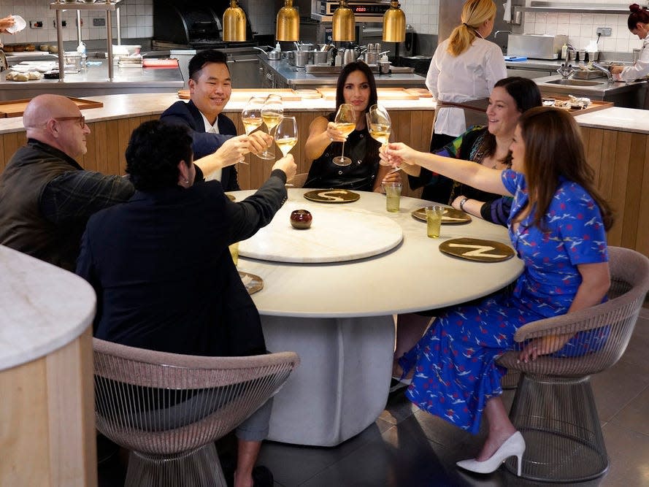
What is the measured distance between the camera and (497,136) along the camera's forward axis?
3.58 meters

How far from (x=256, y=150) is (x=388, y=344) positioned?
871 millimetres

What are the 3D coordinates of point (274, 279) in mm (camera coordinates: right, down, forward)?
(-163, 116, 2652)

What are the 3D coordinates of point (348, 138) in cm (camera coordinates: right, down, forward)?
(12, -53, 415)

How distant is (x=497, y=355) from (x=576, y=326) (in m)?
0.32

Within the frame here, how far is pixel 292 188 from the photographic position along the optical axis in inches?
165

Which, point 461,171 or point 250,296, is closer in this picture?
point 250,296

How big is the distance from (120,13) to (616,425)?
8.26 meters

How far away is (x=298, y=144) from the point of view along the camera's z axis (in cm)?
532

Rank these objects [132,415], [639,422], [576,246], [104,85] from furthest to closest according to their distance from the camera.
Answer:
[104,85] → [639,422] → [576,246] → [132,415]

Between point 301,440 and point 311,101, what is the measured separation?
2944 mm

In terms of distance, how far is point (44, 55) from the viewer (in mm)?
8336

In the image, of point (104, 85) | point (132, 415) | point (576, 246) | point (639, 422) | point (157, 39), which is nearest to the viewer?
point (132, 415)

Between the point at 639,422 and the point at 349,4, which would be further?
the point at 349,4

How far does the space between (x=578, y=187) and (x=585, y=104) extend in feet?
9.65

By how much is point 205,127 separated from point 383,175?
972 mm

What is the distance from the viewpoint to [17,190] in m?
2.73

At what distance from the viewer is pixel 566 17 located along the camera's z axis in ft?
29.7

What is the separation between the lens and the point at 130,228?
83.6 inches

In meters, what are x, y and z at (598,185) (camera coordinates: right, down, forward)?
(1.64, -0.35, 4.92)

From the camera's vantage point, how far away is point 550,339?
8.55ft

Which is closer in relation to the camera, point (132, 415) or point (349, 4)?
point (132, 415)

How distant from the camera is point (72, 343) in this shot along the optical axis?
1.26 meters
